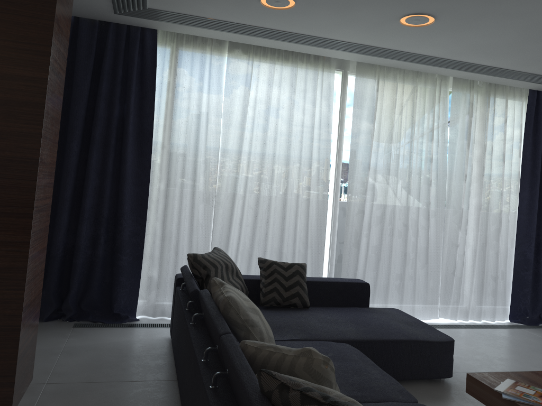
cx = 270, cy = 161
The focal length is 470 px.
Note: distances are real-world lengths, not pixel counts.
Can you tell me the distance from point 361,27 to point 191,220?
220 cm

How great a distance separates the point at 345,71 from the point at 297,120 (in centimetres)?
75

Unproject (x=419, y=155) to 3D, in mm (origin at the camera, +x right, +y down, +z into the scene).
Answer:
(1533, -64, 4828)

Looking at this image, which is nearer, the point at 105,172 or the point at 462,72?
the point at 105,172

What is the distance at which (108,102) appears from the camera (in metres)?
4.05

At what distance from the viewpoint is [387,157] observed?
470 centimetres

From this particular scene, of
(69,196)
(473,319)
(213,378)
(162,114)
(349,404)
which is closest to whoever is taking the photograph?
(349,404)

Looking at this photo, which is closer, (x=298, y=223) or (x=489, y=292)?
(x=298, y=223)

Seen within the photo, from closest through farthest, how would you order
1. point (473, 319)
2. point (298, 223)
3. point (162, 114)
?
1. point (162, 114)
2. point (298, 223)
3. point (473, 319)

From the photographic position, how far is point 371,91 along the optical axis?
185 inches

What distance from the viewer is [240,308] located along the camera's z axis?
2.29 m

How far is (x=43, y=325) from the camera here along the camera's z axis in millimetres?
3727

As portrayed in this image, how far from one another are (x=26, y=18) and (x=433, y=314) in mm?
4439

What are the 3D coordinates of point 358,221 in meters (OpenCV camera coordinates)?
(0.86, 0.60, 4.61)

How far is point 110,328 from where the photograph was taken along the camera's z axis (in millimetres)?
3783

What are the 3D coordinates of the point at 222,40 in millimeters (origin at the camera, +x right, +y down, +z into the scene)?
(-455, -1137, 4391)

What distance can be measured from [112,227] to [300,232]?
1.74m

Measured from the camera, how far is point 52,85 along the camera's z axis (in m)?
2.52

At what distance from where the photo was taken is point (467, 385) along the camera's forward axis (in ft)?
8.10

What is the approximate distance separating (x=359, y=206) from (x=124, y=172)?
2248 mm

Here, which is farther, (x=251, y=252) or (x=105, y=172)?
(x=251, y=252)

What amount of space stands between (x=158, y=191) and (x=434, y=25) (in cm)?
269

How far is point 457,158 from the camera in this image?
4990mm
